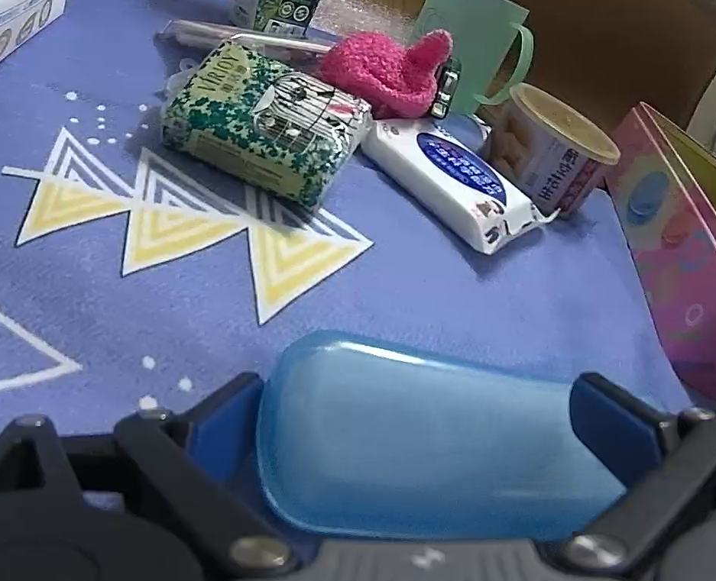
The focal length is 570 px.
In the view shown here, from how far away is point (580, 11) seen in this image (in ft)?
1.586

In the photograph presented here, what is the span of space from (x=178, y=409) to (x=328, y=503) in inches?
1.89

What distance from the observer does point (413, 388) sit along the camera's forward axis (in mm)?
138

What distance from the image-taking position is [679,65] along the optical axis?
1.787ft

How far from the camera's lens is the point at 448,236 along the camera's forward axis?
0.267 metres

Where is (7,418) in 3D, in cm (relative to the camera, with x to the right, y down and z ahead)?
(-8.6, 3.2, 11.7)

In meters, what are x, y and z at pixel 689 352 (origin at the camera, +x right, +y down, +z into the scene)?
(0.178, 0.036, 0.270)

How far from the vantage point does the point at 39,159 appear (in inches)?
7.04

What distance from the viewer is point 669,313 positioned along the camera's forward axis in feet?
0.974

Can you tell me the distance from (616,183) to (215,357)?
1.250ft

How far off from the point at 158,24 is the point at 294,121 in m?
0.157

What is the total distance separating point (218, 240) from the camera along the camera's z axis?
0.644 ft

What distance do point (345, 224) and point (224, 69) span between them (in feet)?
0.275

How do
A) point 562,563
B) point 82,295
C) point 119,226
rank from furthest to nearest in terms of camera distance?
point 119,226 > point 82,295 > point 562,563

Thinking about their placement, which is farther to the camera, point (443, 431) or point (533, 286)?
point (533, 286)

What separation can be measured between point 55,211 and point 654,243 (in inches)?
13.47

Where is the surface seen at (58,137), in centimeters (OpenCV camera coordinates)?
(-11.7, -5.6, 19.2)

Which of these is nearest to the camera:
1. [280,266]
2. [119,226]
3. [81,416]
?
[81,416]

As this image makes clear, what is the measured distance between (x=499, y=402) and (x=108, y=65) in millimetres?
235

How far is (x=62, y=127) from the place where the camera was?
197 mm

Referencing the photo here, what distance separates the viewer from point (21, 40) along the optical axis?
212 millimetres

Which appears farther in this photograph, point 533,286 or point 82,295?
point 533,286

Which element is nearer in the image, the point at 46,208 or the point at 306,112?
the point at 46,208
